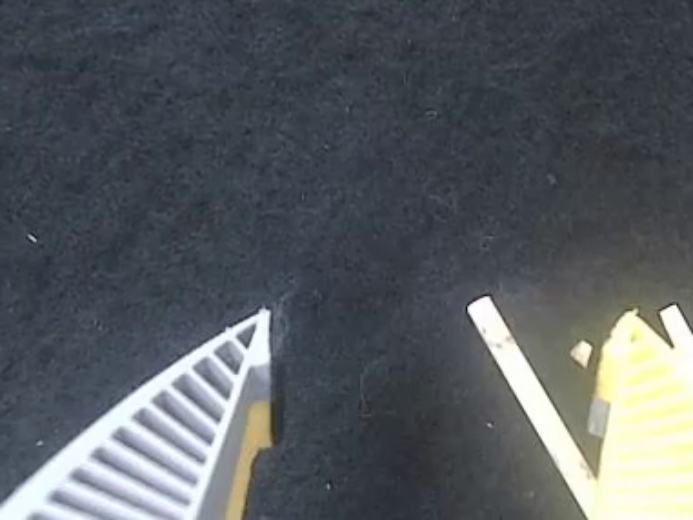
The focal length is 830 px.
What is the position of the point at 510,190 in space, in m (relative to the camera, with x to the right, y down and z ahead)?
(0.038, -0.016, 0.190)

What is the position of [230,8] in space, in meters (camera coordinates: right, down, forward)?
(-0.028, -0.061, 0.200)

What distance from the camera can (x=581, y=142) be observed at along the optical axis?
0.196 metres

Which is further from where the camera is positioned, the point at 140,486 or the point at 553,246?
the point at 553,246

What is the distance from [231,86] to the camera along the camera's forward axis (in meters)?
0.193

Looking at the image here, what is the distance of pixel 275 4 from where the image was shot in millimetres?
201

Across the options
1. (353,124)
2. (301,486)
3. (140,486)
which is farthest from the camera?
(353,124)

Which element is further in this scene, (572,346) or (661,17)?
(661,17)

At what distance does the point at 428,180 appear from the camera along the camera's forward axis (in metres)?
0.190

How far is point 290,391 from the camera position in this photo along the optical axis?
0.173 meters

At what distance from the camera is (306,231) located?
0.183 meters

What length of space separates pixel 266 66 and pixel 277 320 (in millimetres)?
62

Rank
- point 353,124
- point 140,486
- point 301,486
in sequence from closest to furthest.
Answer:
point 140,486 < point 301,486 < point 353,124

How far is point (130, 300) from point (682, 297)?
121mm

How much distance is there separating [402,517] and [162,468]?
81 millimetres

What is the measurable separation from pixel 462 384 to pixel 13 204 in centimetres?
10.4

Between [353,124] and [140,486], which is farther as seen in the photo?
[353,124]

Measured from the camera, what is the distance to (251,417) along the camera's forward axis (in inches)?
4.55

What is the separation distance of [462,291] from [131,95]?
0.289ft

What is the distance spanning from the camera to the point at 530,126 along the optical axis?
196mm

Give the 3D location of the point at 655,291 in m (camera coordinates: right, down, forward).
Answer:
(0.069, 0.007, 0.185)

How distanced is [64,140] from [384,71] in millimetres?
76

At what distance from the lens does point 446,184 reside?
0.622ft
